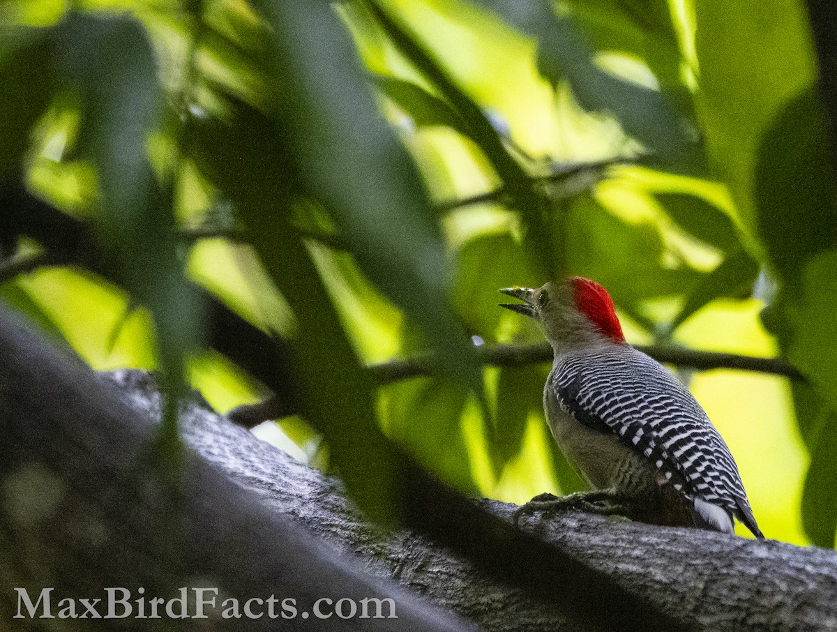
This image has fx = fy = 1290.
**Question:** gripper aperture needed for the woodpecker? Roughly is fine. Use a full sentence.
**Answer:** The width across the woodpecker works out to 8 centimeters.

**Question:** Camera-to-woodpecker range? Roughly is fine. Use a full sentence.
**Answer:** Relative to the camera, the woodpecker sits at a depth of 55 centimeters.

